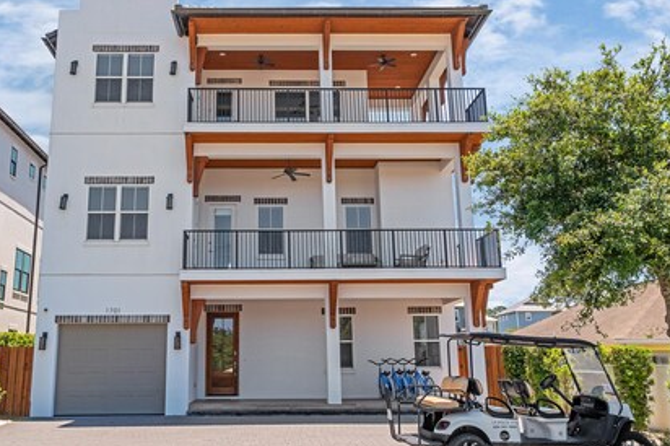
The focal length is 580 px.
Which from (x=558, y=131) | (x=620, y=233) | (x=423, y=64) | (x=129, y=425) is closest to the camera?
(x=620, y=233)

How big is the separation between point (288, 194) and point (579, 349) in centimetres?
1020

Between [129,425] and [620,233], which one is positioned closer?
[620,233]

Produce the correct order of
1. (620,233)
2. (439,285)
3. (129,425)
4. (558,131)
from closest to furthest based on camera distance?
(620,233) → (558,131) → (129,425) → (439,285)

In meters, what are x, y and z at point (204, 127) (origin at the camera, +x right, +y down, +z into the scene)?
(-3.59, -2.60, 15.57)

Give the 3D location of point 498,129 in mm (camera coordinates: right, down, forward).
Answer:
(2966, -1729, 11099)

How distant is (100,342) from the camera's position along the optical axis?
15.2 m

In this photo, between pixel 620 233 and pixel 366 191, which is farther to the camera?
pixel 366 191

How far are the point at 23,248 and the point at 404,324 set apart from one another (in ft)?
56.3

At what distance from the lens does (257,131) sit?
15749 millimetres

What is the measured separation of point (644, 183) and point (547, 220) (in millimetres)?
1497

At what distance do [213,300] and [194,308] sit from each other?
75cm

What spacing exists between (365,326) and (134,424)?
7344 millimetres

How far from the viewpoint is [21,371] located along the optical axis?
48.4 ft

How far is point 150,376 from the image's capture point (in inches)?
600

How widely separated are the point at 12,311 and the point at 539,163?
72.7ft

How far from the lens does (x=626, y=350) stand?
13270 mm

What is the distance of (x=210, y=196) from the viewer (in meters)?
17.6

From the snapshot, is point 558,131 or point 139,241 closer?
point 558,131

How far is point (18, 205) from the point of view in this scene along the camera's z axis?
23.9m

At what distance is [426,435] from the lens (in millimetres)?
8944

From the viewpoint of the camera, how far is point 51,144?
51.4ft

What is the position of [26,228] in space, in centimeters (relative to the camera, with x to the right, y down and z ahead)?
(-1372, 26, 2458)
